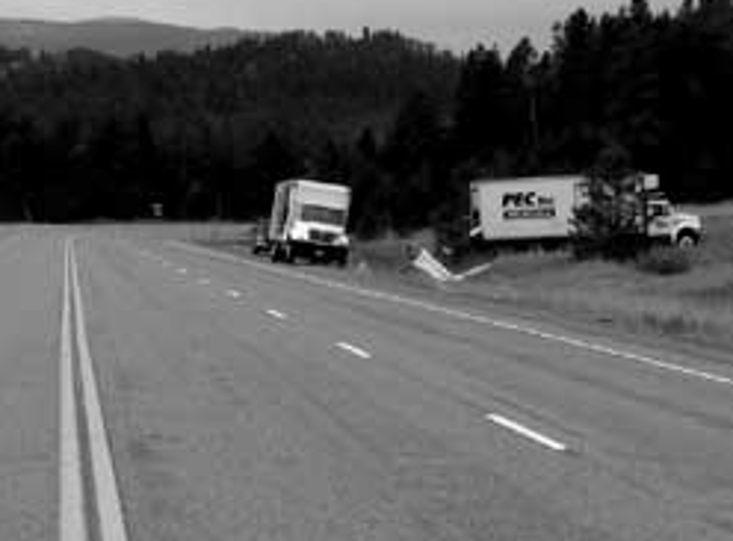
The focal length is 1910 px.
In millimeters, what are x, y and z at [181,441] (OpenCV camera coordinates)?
(-1449, 1346, 14932)

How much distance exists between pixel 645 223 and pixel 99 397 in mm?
58722

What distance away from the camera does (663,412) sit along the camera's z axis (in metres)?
18.4

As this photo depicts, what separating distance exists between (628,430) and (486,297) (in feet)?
102

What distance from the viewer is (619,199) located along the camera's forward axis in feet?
246

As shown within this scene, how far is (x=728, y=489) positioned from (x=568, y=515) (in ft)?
6.16

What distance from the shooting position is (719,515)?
38.3 ft

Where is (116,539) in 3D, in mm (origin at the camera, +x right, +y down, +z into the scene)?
(-1353, 1460, 10291)

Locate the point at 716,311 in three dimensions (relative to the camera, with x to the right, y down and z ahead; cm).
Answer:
(765, 91, 4275)

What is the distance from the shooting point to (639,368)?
961 inches

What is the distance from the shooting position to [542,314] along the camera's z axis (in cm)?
3935

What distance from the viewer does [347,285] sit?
5050 cm

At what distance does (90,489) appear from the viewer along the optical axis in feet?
40.1

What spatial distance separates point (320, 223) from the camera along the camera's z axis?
227ft

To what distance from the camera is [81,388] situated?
760 inches
